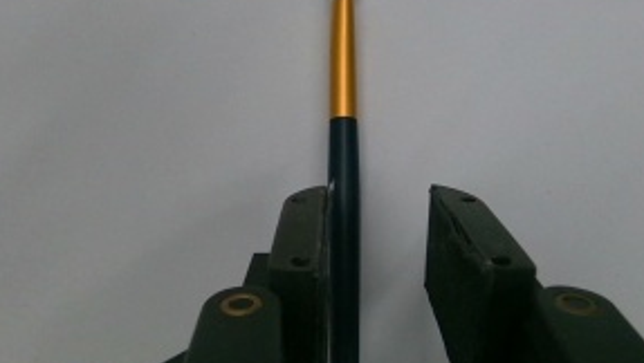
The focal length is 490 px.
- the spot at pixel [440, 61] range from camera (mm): 136
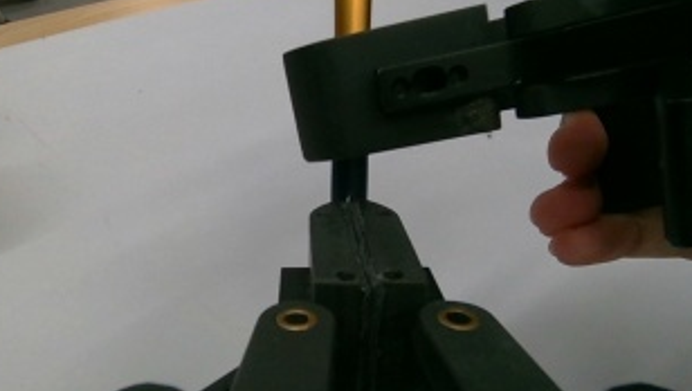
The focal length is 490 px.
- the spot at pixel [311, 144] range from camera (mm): 95
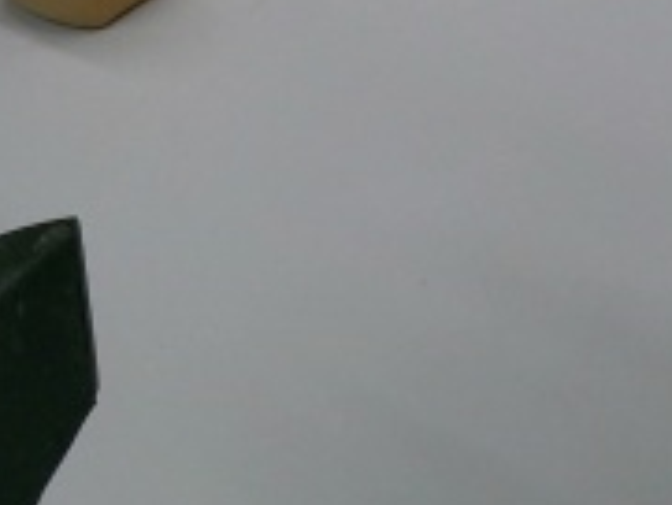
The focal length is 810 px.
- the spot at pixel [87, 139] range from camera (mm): 319
